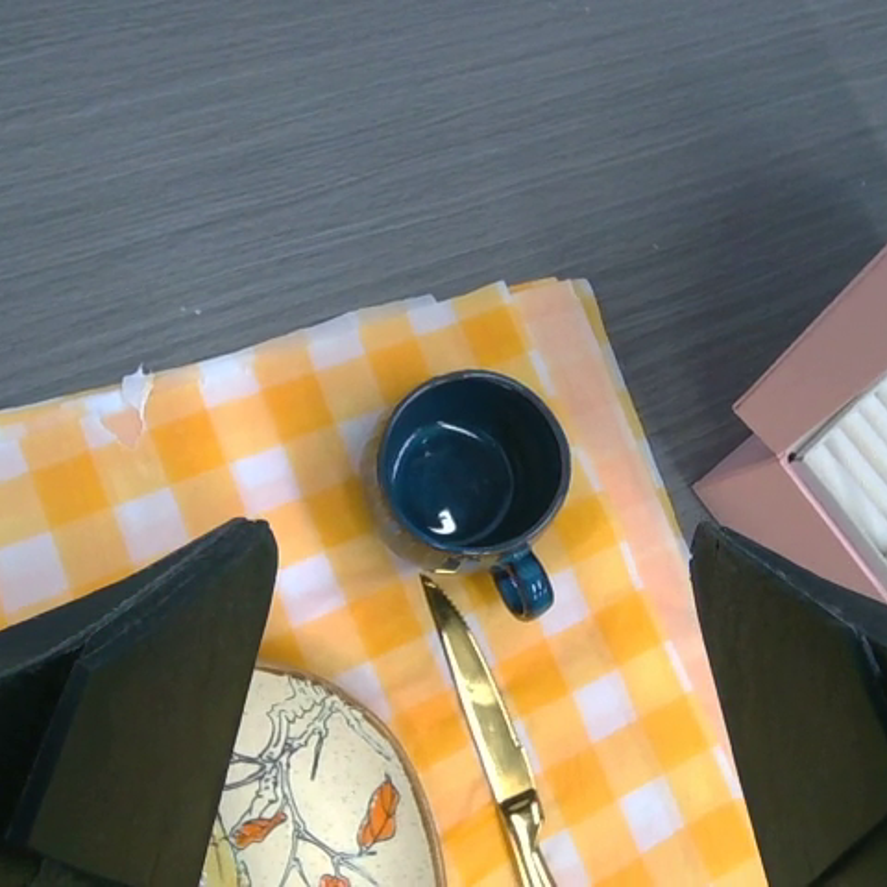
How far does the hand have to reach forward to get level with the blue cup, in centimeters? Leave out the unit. 13.1
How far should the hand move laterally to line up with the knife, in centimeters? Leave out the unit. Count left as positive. -0.4
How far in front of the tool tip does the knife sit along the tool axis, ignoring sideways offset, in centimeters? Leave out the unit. 2.1
